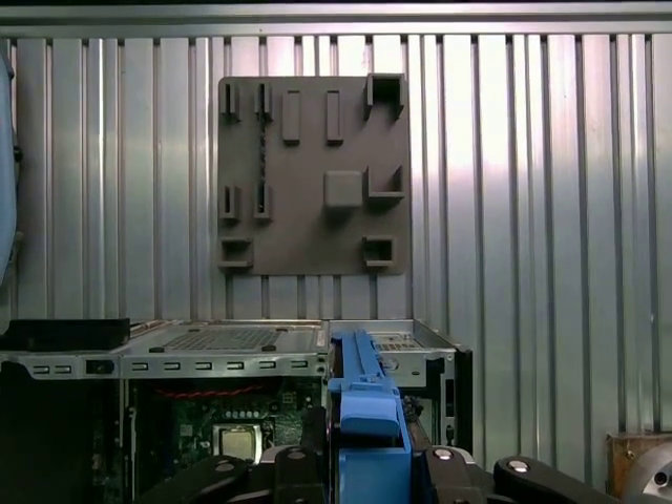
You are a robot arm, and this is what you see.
What's the distance to the point at <3, 309> from the camera position?
a) 28 centimeters
b) 45 centimeters
c) 72 centimeters

b) 45 centimeters

Distance between the point at <578, 415> and the point at <172, 279> please
a) 22 centimeters
b) 48 centimeters

b) 48 centimeters

Along the viewing direction, how far away is the point at <515, 60>?
a) 46 centimeters
b) 98 centimeters
c) 207 centimeters

a) 46 centimeters

Estimate, in the real 3D scene, the distance from the point at <614, 42> to the point at <132, 351>.
a) 33 centimeters
b) 59 centimeters

b) 59 centimeters

